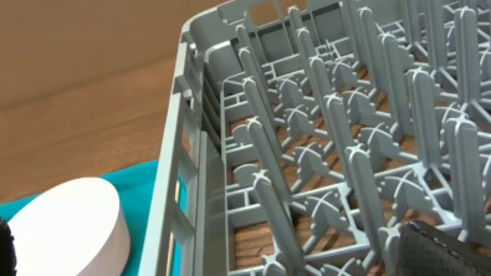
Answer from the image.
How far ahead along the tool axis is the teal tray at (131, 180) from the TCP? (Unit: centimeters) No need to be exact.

26 cm

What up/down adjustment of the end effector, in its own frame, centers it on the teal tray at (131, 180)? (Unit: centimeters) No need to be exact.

down 18 cm

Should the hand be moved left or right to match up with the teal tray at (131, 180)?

left

